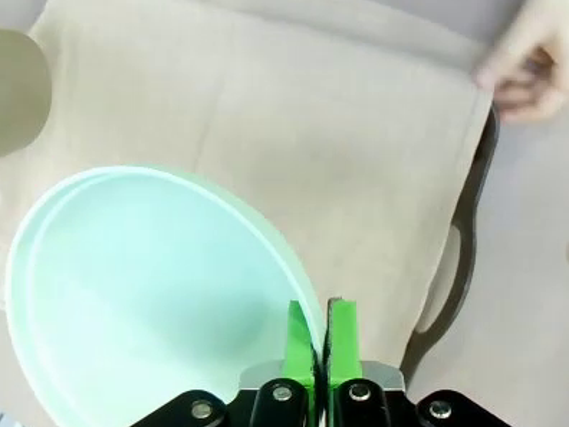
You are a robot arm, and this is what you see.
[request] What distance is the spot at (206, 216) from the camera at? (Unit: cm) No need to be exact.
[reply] approximately 15 cm
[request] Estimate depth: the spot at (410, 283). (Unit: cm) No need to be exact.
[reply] approximately 38 cm
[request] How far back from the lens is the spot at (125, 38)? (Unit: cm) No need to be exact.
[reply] approximately 41 cm
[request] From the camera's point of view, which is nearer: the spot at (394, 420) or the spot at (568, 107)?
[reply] the spot at (394, 420)
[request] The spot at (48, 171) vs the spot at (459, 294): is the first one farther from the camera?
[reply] yes
